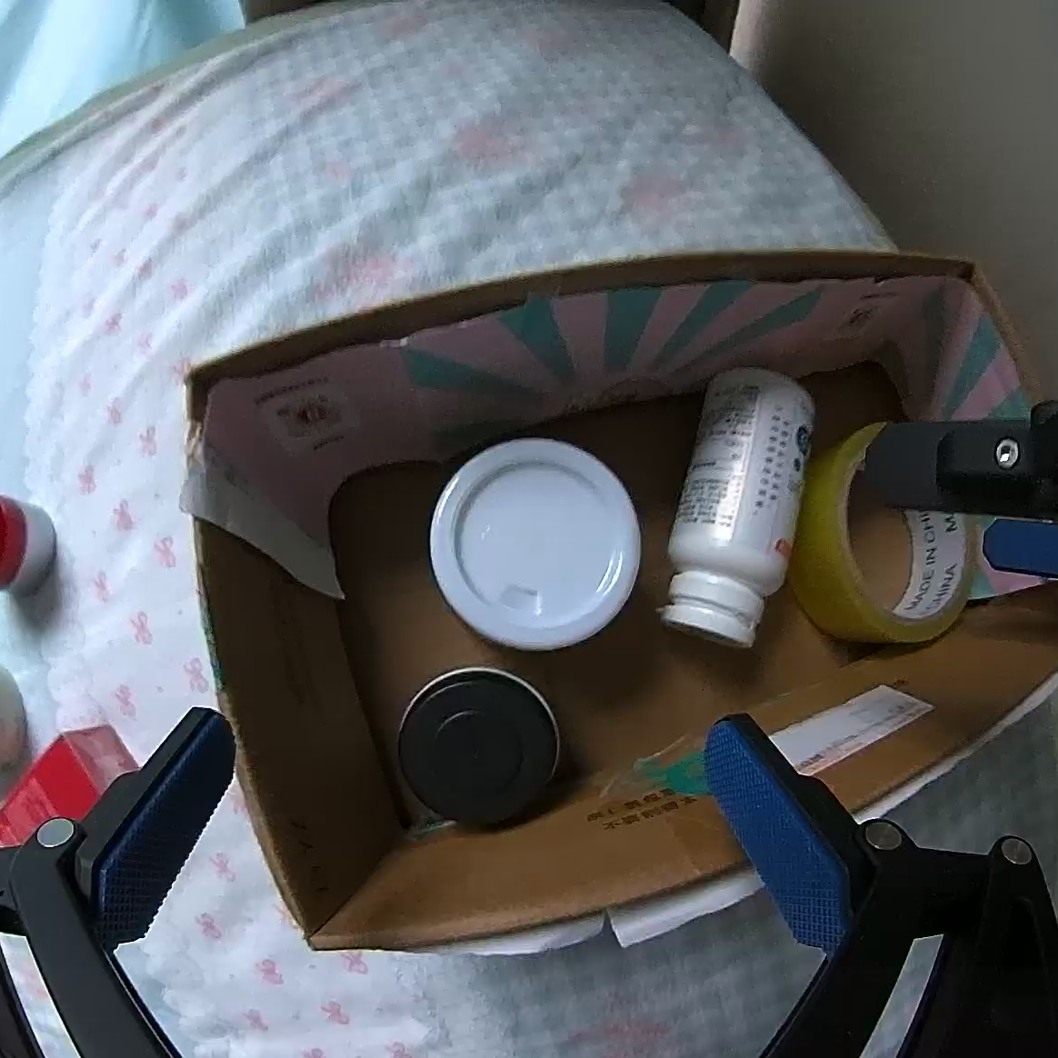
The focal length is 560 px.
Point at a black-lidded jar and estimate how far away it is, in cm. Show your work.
Location: (479, 757)
Edges: (401, 779), (554, 716)
Size in the image = √((554 - 401)² + (779 - 716)²) = 165 px
Real size ≈ 5.4 cm
Depth = focal length × real size / size in the image = 560 × 5.4 / 165 = 18.3 cm
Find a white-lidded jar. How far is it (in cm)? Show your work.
Location: (533, 543)
Edges: (429, 544), (641, 544)
Size in the image = 641 - 429 = 212 px
Real size ≈ 6.9 cm
Depth = focal length × real size / size in the image = 560 × 6.9 / 212 = 18.2 cm
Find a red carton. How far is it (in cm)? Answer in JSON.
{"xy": [59, 787], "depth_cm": 19.2}
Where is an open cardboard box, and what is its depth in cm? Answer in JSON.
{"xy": [473, 883], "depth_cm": 14.3}
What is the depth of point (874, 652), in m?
0.21
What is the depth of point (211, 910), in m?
0.21
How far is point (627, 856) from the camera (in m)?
0.14
